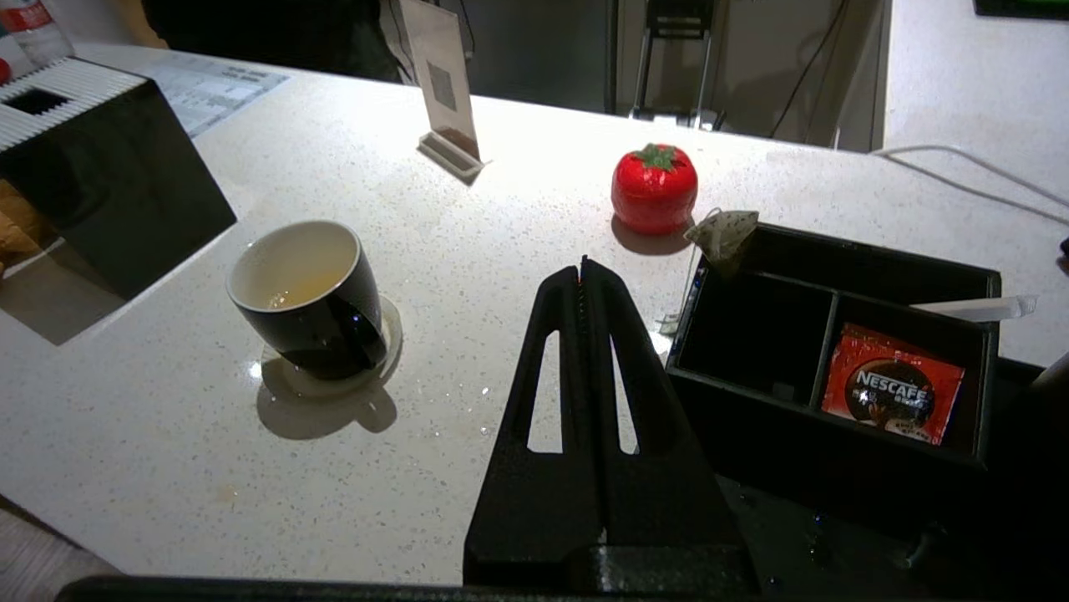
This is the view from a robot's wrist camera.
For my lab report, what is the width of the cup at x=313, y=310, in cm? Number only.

8.3

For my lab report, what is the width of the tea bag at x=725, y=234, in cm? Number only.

3.9

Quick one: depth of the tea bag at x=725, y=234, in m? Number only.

0.319

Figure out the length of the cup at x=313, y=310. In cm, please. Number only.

11.6

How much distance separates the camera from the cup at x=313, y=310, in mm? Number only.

335

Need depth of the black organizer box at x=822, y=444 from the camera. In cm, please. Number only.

28.5

